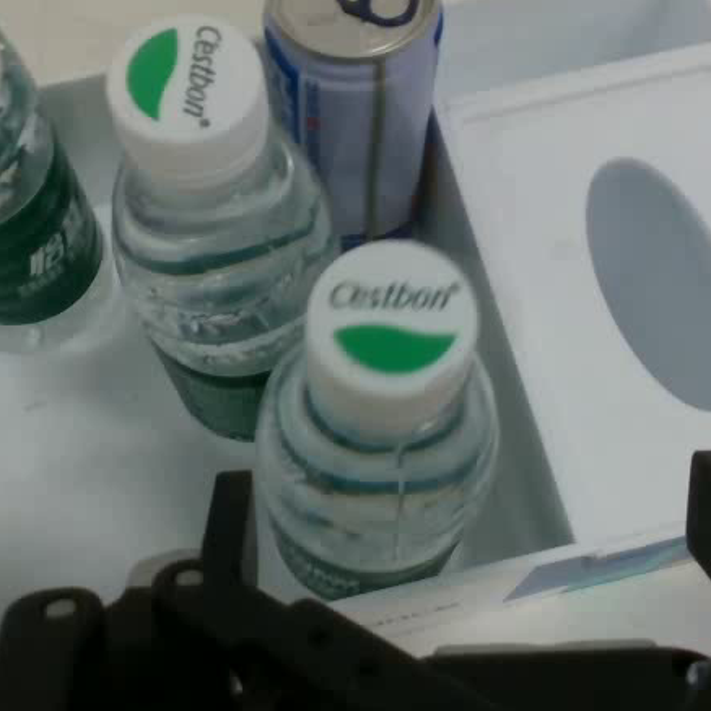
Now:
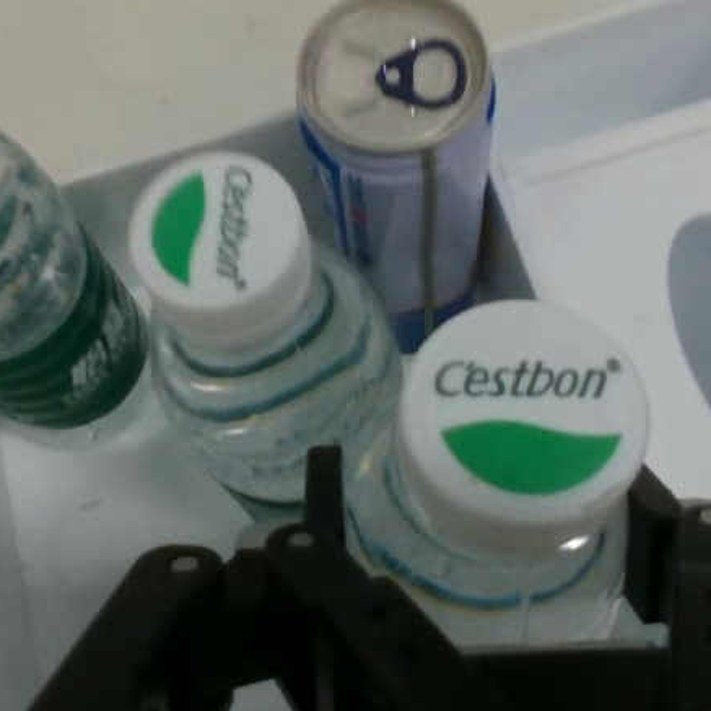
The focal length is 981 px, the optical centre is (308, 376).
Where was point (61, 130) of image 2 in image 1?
[29, 59]
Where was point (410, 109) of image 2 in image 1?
[366, 26]
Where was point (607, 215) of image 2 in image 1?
[536, 154]
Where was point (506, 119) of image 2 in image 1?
[452, 72]
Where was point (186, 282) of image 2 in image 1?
[155, 118]
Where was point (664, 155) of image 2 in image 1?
[590, 104]
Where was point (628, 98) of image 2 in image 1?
[564, 65]
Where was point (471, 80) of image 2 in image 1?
[422, 4]
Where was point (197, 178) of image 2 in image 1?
[172, 33]
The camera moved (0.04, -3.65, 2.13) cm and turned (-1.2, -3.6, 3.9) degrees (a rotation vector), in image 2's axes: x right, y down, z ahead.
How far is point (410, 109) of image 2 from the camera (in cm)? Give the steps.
Same point in image 1: (366, 26)
Lens distortion: small
Corrected for the turn = (366, 26) rotated by (1.2, 3.6, -3.9) degrees = (404, -4)
Shift in y = -4 - 109 = -113 px
Pixels from centre = -4 - 376 = -380 px
Depth = (focal length · move down - pixels from centre · move ahead) / shift = (981 · (-3.65) - (-380) · 2.13) / (-113) = (-3580.65 - (-809.4)) / (-113) = -2771.25 / (-113) = 24.5 cm
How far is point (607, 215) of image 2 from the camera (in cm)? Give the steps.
Same point in image 1: (536, 154)
Lens distortion: small
Corrected for the turn = (536, 154) rotated by (1.2, 3.6, -3.9) degrees = (587, 111)
Shift in y = 111 - 215 = -104 px
Pixels from centre = 111 - 376 = -265 px
Depth = (focal length · move down - pixels from centre · move ahead) / shift = (981 · (-3.65) - (-265) · 2.13) / (-104) = (-3580.65 - (-564.45)) / (-104) = -3016.2 / (-104) = 29.0 cm
